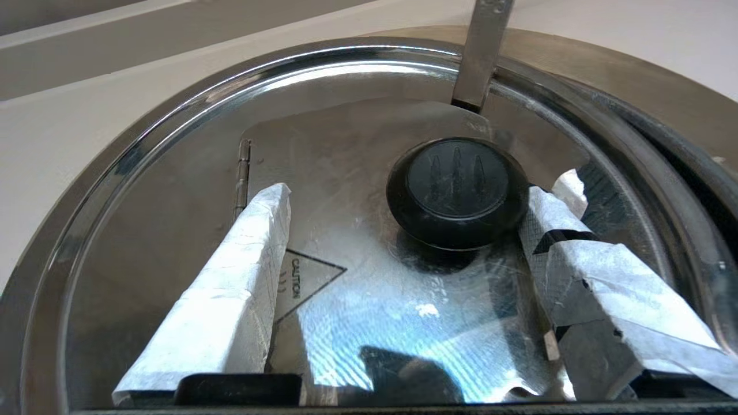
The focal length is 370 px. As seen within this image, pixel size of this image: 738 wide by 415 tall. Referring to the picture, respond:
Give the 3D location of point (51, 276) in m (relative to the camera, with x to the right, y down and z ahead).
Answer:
(-0.099, 0.021, 0.114)

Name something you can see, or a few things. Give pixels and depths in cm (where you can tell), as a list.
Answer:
- lid (190,173): 13.9 cm
- black knob (456,187)

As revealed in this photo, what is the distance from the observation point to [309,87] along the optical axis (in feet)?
0.52

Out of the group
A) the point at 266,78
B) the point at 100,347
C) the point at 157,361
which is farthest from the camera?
the point at 266,78

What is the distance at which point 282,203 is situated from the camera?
109 millimetres

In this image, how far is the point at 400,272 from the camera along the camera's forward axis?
11.8 cm

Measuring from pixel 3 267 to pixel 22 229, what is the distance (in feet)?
0.06

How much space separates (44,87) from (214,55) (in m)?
0.10

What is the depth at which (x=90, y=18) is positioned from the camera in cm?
19.3

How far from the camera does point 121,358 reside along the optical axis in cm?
10.7

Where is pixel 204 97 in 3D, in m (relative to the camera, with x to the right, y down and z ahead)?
(-0.068, -0.045, 0.150)

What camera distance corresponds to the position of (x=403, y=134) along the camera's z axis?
0.15 meters

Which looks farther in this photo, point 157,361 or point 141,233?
point 141,233

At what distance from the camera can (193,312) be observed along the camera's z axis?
0.07 meters

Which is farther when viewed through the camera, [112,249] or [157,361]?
[112,249]

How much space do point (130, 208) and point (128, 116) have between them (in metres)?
0.09

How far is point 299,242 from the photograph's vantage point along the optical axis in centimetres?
12.8
